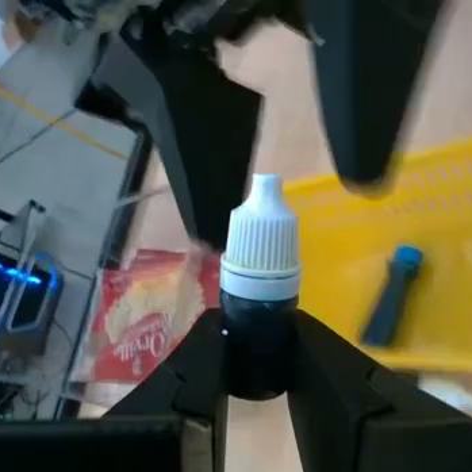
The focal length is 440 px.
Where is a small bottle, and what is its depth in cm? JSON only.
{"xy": [260, 268], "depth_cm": 8.9}
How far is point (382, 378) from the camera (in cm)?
7.0
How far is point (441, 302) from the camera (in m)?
0.244
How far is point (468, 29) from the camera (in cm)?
30.6
